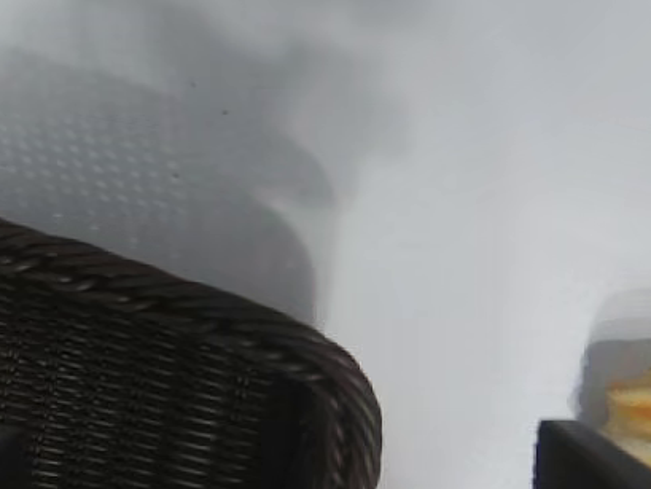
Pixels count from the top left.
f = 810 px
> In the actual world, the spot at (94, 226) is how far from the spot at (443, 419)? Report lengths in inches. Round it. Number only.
7
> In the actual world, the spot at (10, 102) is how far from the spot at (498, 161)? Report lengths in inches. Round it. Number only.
9
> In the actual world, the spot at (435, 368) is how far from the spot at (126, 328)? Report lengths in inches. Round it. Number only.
5
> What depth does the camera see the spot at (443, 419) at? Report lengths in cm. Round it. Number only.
32
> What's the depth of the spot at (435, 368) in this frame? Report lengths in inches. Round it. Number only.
13
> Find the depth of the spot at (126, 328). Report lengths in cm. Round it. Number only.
35
